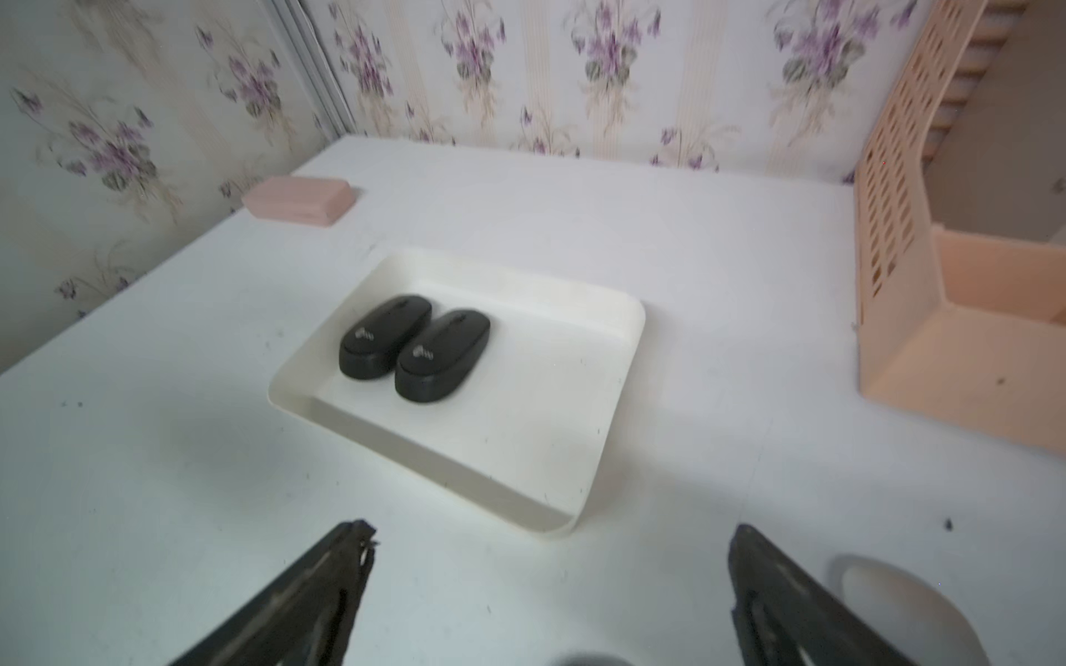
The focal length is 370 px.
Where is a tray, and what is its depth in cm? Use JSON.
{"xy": [508, 442], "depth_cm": 28.6}
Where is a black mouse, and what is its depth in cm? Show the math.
Position in the image: (438, 357)
Edge pixels: (405, 398), (477, 311)
Span in the image = √((477 - 405)² + (398 - 311)²) = 113 px
True span ≈ 9.4 cm
Depth = focal length · true span / span in the image = 370 · 9.4 / 113 = 30.8 cm
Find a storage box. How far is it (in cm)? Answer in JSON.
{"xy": [938, 299], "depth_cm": 20.2}
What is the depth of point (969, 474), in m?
0.230
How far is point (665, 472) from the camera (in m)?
0.256
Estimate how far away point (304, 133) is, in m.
0.700
